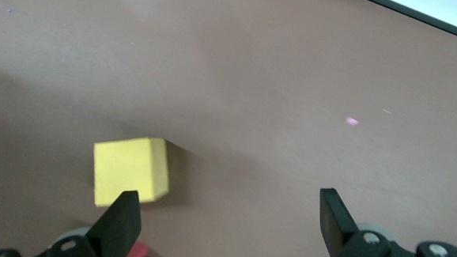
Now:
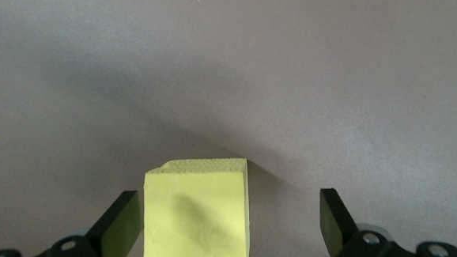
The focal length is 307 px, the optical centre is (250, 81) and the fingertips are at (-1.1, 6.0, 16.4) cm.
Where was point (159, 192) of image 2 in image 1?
[102, 154]
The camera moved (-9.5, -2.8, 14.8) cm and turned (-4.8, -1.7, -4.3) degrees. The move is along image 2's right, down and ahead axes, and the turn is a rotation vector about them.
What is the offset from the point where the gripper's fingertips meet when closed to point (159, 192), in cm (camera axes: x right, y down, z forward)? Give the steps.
Match in image 1: (102, 154)
Lens distortion: small
With the camera's turn undone = (102, 154) rotated by (4.8, 1.7, 4.3) degrees = (111, 116)
Shift in y = 116 - 192 = -76 px
Pixels from centre = 116 - 81 = 35 px
Depth = (focal length * move down - pixels from centre * move ahead) / shift = (307 * (-2.8) - 35 * 14.8) / (-76) = (-859.6 - 518) / (-76) = -1377.6 / (-76) = 18.1 cm
Right of the camera = (x - centre x) * depth / focal length = (159 - 250) * 18.1 / 307 = -5.4 cm
Down from the camera = (y - centre y) * depth / focal length = (192 - 81) * 18.1 / 307 = 6.5 cm
Offset = (right, down, depth) - fingertips = (-5.4, 6.5, 18.1) - (-1.1, 6.0, 16.4) = (-4.3, 0.5, 1.7) cm
Between the fingers? no
